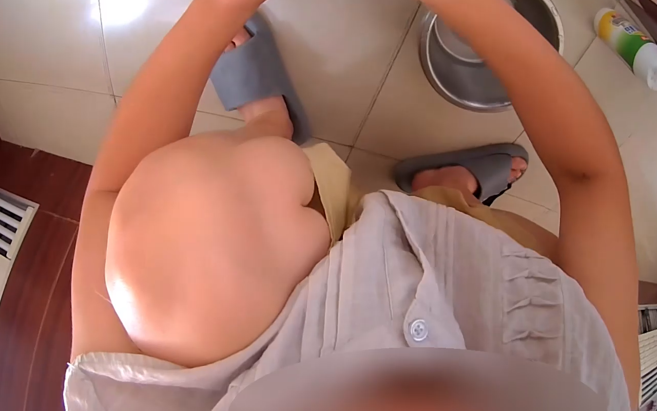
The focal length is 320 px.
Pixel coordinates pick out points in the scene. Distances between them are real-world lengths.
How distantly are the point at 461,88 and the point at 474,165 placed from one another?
0.196 meters

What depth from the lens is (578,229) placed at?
8.13 inches

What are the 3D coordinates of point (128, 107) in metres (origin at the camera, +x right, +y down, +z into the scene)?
(-0.172, -0.083, 0.223)

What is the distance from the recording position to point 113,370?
118 millimetres

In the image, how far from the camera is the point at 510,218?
0.330m

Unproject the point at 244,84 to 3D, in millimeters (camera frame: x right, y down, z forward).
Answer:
(-117, -170, 412)

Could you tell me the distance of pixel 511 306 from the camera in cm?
17.6

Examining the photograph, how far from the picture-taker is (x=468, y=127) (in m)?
0.530

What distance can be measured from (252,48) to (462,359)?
1.395ft

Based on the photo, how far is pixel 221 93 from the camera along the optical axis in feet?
1.397

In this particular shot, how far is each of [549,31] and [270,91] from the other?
0.400 metres

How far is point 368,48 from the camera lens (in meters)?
0.429

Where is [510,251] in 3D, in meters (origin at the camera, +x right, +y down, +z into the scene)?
(0.134, 0.035, 0.202)

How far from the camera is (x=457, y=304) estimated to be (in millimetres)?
206

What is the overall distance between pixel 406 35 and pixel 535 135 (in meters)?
0.256

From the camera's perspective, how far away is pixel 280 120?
1.436 ft
